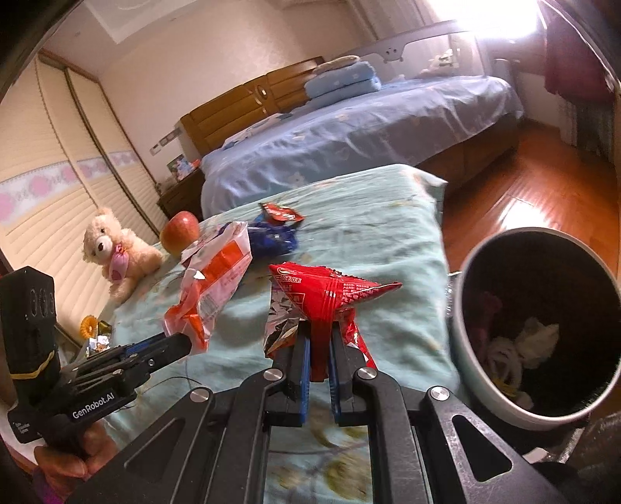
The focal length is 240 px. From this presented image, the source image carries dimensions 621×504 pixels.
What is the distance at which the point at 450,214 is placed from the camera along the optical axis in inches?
35.27

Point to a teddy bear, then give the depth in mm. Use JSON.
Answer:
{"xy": [116, 252], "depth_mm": 396}

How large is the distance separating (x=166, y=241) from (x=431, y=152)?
832 mm

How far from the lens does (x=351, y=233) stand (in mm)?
262

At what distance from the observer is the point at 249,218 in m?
0.416

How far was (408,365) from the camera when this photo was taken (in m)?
0.134

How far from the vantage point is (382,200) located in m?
0.285

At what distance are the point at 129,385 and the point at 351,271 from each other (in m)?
0.195

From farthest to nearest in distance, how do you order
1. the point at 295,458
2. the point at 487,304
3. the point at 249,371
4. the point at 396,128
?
the point at 396,128, the point at 487,304, the point at 249,371, the point at 295,458

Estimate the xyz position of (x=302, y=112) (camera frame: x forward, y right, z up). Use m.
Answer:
(1.677, -0.104, 1.264)

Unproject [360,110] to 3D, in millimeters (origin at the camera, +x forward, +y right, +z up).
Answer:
(611, 140, 476)

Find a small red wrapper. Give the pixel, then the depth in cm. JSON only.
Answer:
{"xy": [280, 212], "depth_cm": 30.9}

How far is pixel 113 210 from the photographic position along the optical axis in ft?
3.558

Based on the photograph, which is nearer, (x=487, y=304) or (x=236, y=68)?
(x=487, y=304)

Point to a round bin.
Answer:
(484, 372)

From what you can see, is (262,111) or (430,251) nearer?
(430,251)

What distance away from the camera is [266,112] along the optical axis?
82.57 inches

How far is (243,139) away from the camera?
5.790ft

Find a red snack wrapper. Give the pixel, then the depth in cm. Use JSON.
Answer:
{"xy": [330, 296], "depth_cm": 11.1}

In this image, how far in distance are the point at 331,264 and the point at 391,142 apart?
57.0cm

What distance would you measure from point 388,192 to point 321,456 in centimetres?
29.2
